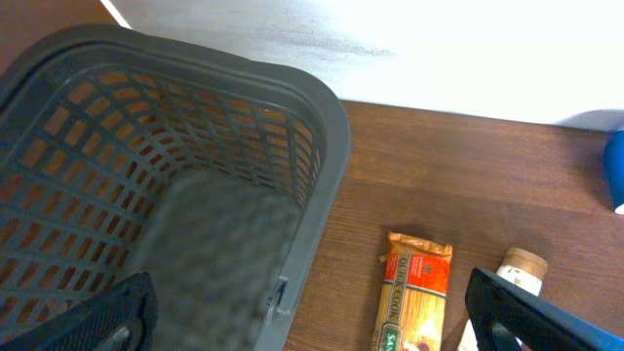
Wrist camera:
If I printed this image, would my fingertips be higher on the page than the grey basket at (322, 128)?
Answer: no
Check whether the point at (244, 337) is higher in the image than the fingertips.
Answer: no
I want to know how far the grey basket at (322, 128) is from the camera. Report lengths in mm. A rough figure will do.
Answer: 240 millimetres
